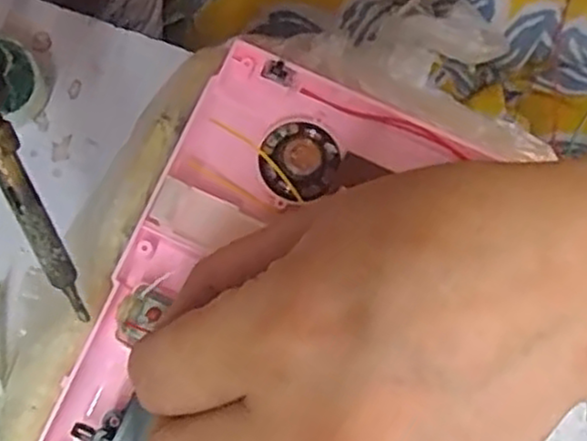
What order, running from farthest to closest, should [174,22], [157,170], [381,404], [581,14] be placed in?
[174,22], [581,14], [157,170], [381,404]

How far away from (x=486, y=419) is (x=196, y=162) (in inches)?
5.59

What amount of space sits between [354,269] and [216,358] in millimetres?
35

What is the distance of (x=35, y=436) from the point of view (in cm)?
22.3

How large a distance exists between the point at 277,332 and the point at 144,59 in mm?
181

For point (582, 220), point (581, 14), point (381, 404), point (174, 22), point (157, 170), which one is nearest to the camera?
point (381, 404)

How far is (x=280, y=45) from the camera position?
27.0 centimetres

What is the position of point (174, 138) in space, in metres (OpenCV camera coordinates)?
(-0.041, -0.028, 0.248)

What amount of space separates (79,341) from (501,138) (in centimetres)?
16.2

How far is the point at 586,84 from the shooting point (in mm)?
395

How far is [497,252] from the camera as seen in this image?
0.162 meters

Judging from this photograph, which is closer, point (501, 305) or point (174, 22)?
point (501, 305)

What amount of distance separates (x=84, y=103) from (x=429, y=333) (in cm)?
19.3

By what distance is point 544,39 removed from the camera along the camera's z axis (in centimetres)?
37.3

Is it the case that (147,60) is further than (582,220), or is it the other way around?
(147,60)

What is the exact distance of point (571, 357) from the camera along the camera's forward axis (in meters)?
0.169

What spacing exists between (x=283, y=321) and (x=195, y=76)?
0.452 ft

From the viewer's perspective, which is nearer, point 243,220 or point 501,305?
point 501,305

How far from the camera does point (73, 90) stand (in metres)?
0.293

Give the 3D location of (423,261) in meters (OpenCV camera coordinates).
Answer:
(0.027, 0.009, 0.157)

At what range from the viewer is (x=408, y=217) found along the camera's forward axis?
0.164 meters

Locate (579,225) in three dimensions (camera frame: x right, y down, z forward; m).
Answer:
(0.062, 0.002, 0.169)

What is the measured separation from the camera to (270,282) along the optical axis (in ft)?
0.508
